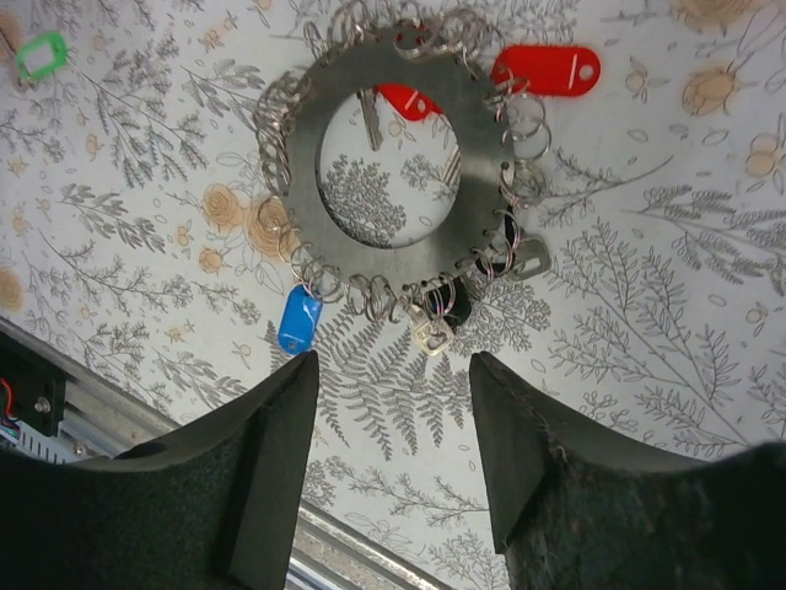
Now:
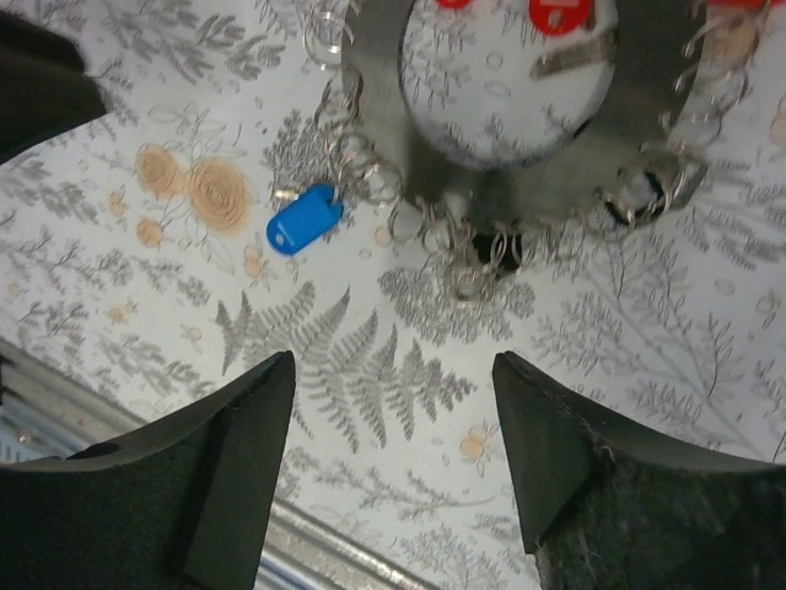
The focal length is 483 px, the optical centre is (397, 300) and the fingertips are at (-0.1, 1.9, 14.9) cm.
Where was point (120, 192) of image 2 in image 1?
[187, 225]
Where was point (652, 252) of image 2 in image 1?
[652, 270]
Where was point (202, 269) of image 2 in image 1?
[254, 292]
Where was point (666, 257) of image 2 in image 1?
[664, 275]
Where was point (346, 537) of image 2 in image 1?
[378, 545]
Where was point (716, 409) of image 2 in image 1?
[718, 412]
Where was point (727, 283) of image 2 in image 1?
[719, 296]
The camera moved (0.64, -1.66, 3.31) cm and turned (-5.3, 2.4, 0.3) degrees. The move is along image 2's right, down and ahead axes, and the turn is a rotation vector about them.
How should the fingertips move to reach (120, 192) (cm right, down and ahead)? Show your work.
Same point in image 1: (187, 225)
Lens distortion: small
With the camera's turn undone = (187, 225) rotated by (5.3, -2.4, -0.3) degrees = (158, 178)
Parallax in x = 158 − 120 = 38 px
Pixels from centre = 158 − 397 = -239 px
Depth = (focal length × move right − pixels from centre × move ahead) ÷ parallax = (483 × 0.64 − (-239) × 3.31) ÷ 38 = (309.12 − (-791.09)) ÷ 38 = 1100.21 ÷ 38 = 29.0 cm
Right of the camera ≈ -16.9 cm
Down from the camera ≈ -6.6 cm
From the fingertips = (right, down, depth) − fingertips = (-16.9, -6.6, 29.0) − (-0.1, 1.9, 14.9) = (-16.8, -8.5, 14.1) cm
Would the fingertips close on that exact spot? no
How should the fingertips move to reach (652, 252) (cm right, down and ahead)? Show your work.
Same point in image 1: (652, 270)
Lens distortion: small
With the camera's turn undone = (652, 270) rotated by (5.3, -2.4, -0.3) degrees = (629, 225)
Parallax in y = 225 − 252 = -27 px
Pixels from centre = 225 − 300 = -75 px
Depth = (focal length × move down − pixels from centre × move ahead) ÷ parallax = (483 × (-1.66) − (-75) × 3.31) ÷ (-27) = (-801.78 − (-248.25)) ÷ (-27) = -553.53 ÷ (-27) = 20.5 cm
Right of the camera ≈ 11.0 cm
Down from the camera ≈ -2.1 cm
From the fingertips = (right, down, depth) − fingertips = (11.0, -2.1, 20.5) − (-0.1, 1.9, 14.9) = (11.1, -4.0, 5.6) cm
Would the fingertips close on that exact spot? no
